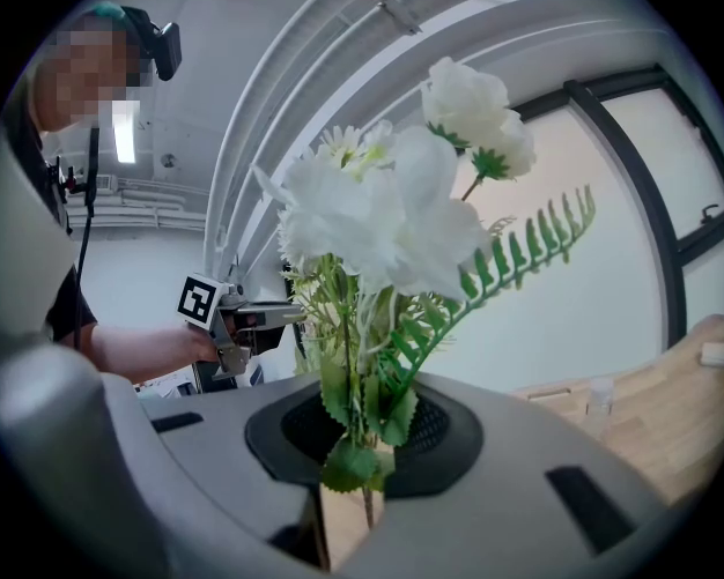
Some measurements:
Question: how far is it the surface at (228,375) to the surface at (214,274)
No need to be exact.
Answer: Somewhere around 261 cm.

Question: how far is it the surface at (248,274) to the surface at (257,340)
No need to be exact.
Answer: Somewhere around 236 cm.

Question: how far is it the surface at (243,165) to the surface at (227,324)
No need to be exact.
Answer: Somewhere around 245 cm.

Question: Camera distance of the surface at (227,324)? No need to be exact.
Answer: Maybe 20 cm.

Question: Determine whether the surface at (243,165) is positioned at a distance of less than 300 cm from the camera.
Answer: Yes.

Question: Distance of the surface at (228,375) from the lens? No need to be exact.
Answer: Estimated at 22 cm.

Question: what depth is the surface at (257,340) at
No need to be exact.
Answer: Maybe 25 cm.

